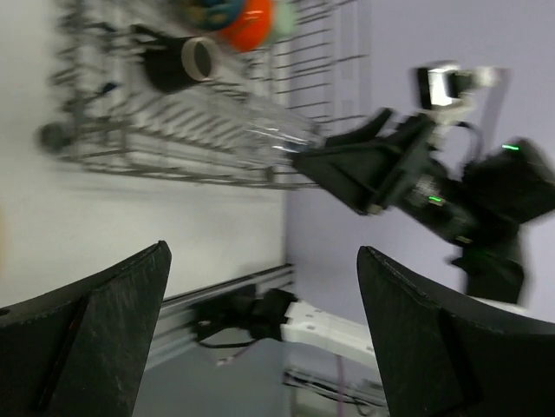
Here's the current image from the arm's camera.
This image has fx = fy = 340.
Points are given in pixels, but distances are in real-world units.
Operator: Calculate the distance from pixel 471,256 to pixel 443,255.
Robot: Roughly 45.0 centimeters in a straight line.
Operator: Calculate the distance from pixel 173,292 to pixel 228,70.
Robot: Roughly 41.4 centimeters in a straight line.
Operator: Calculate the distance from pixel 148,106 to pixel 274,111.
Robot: Roughly 29.7 centimeters in a straight line.
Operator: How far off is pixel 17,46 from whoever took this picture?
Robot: 36.3 centimeters from the camera.
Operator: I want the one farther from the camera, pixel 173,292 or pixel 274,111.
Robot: It's pixel 173,292.
